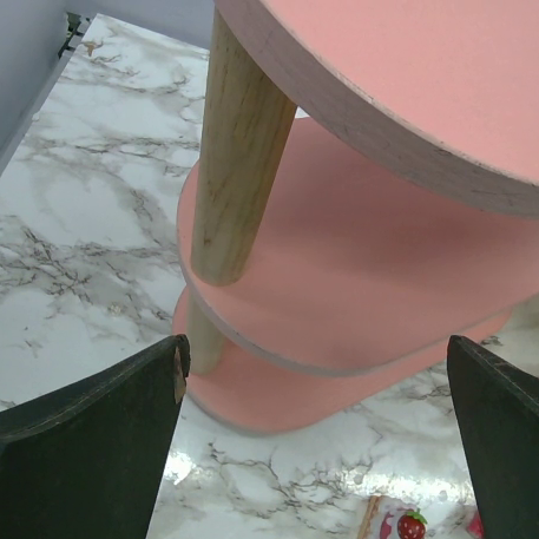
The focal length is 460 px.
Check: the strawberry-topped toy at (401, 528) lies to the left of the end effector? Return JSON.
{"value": false}
